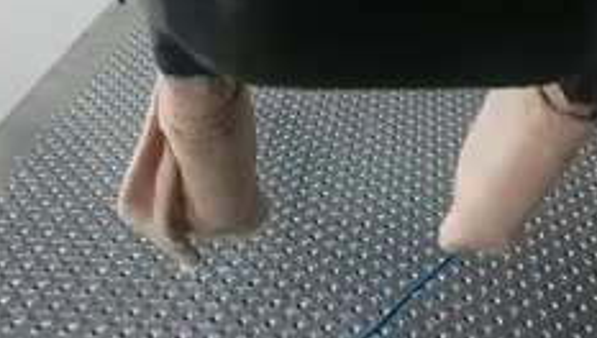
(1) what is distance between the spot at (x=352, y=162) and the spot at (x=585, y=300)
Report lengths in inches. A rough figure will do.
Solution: approx 10 in
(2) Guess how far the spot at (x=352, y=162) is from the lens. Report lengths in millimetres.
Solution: About 722 mm from the camera.
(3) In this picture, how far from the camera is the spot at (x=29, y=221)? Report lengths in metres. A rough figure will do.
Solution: The camera is 0.67 m from the spot at (x=29, y=221).
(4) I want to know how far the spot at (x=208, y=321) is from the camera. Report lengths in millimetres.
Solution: Depth: 567 mm.
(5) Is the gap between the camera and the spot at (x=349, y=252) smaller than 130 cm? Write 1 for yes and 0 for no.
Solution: 1
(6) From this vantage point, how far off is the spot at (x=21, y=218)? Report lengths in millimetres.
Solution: 679 mm or so.
